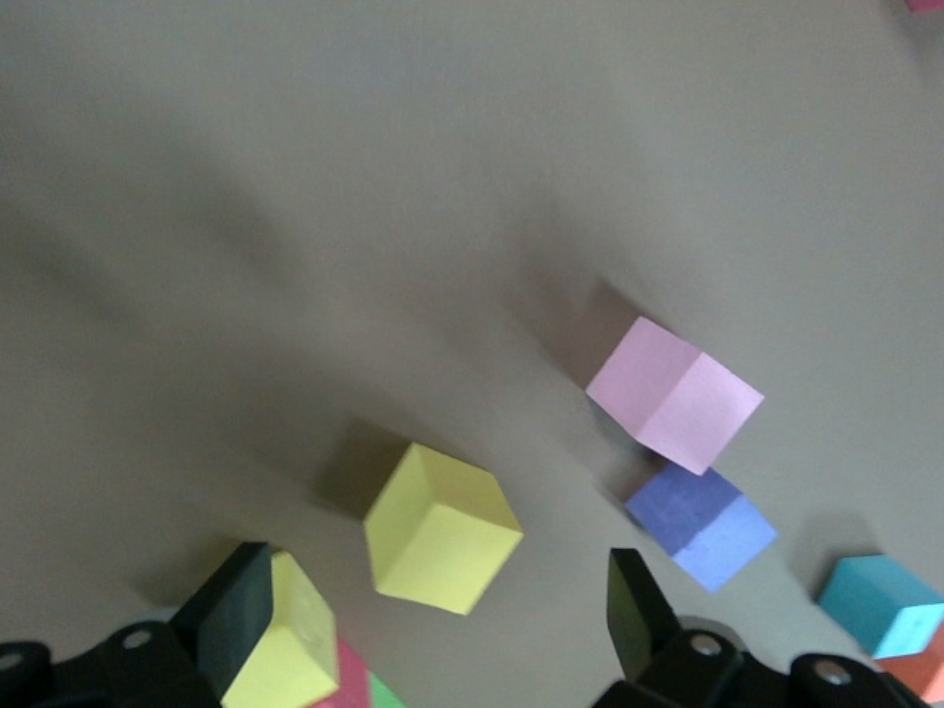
Considering only the image's vertical axis, the way the yellow block at (440, 524) lies from the red block at (919, 671) is up.
The vertical direction in the picture that takes the pink block at (660, 387) to the purple block at (676, 502) is down.
The yellow block at (440, 524), when compared with the red block at (919, 671) in the photo, sits on the left.
Which way the pink block at (660, 387) moves to reach the red block at (919, 671), left or right in the image: right.
Horizontal move in the image needed to bring the red block at (919, 671) to the purple block at (676, 502): left.
the red block at (919, 671) is the destination; in depth from the camera, the pink block at (660, 387) goes farther
